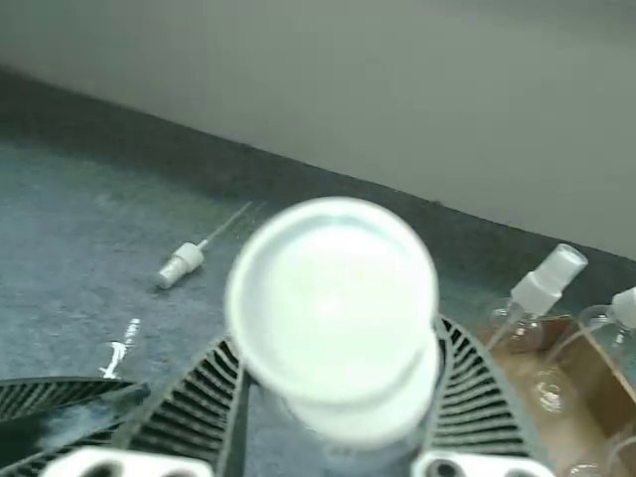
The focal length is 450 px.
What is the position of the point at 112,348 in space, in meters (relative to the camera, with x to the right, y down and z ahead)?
(-0.163, 0.082, 0.338)

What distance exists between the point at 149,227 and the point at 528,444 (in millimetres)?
416

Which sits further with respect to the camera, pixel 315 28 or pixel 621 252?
pixel 621 252

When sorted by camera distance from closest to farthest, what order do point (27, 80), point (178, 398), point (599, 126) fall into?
point (178, 398)
point (599, 126)
point (27, 80)

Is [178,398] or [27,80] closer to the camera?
[178,398]

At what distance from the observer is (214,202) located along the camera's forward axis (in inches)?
18.67

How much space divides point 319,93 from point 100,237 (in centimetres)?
26.3

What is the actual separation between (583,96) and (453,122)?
115mm

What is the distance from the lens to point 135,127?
558mm

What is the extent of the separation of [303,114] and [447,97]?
0.161 m

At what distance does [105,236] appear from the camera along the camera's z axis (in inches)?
16.53

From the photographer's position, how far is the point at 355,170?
530 mm

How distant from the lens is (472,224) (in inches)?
19.55

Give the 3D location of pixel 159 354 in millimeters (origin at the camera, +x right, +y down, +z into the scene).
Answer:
(-128, 87, 338)

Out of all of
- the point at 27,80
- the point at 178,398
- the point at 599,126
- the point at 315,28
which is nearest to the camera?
the point at 178,398

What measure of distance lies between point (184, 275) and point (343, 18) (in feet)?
0.930

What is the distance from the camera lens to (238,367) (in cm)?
9.9

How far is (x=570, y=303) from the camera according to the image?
1.407ft

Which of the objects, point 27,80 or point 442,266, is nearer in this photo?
point 442,266

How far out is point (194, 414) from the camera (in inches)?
3.25

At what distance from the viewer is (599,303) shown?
43.3 cm

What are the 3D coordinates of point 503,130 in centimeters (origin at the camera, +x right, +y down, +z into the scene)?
(17.1, -10.6, 44.2)

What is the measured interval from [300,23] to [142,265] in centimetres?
27.9
